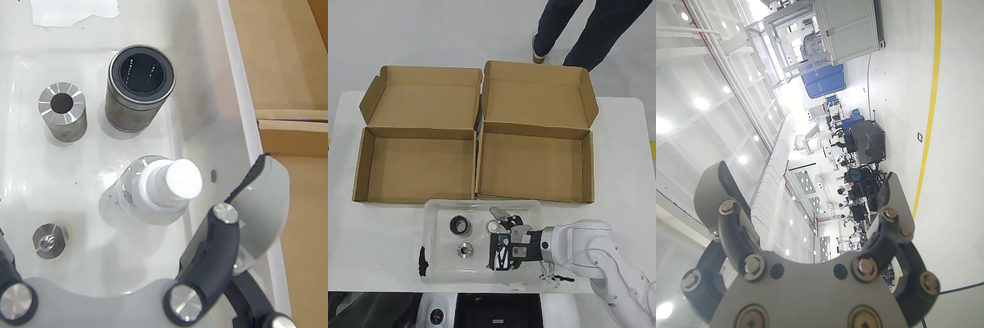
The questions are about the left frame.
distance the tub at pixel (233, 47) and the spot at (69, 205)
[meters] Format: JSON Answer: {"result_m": 0.183}
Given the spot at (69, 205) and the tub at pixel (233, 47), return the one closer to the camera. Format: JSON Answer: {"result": "tub at pixel (233, 47)"}
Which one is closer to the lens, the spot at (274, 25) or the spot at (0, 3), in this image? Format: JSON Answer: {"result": "spot at (0, 3)"}
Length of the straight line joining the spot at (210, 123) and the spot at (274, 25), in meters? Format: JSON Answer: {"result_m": 0.211}
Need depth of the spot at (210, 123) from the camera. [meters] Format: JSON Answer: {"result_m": 0.186}
